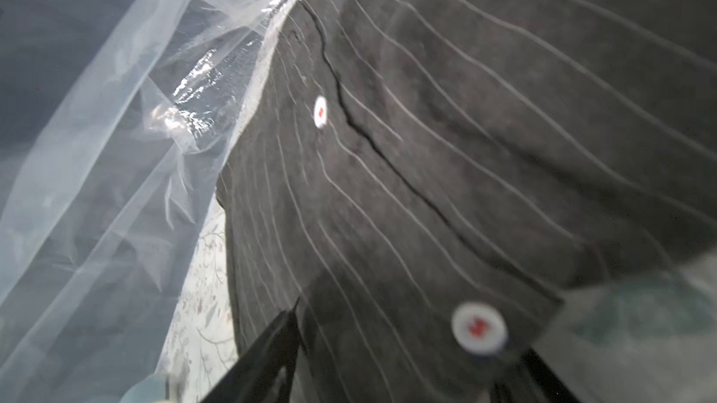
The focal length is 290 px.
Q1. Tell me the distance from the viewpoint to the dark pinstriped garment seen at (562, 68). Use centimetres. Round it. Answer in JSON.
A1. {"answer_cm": 7}

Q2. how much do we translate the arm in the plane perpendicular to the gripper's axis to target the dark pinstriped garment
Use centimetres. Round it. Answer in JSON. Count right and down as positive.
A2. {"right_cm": 4, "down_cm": -8}

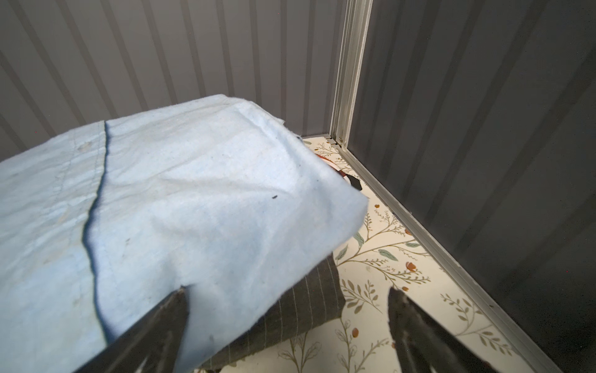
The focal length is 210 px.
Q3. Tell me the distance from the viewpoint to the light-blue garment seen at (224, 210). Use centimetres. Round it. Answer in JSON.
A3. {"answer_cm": 11}

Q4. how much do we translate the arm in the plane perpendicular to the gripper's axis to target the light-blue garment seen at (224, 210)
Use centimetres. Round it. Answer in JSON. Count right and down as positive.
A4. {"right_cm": -4, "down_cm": -3}

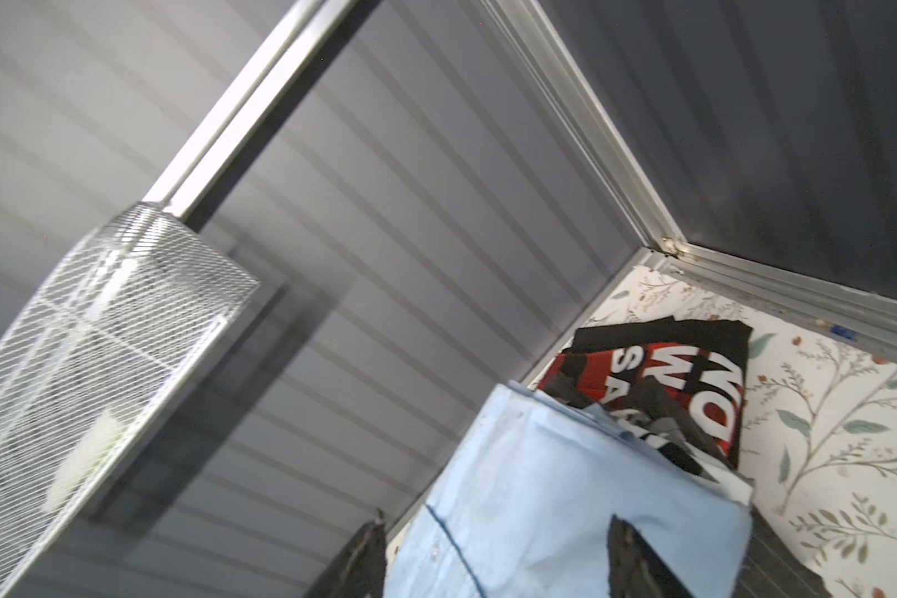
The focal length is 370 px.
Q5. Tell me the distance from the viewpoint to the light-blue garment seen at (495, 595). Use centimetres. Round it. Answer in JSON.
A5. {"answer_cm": 23}

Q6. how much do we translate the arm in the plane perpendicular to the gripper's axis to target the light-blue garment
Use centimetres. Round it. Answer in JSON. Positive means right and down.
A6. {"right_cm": 0, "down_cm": 15}

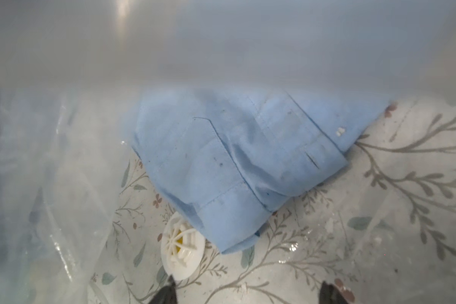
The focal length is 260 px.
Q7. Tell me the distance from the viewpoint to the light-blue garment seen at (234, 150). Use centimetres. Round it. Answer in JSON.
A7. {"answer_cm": 17}

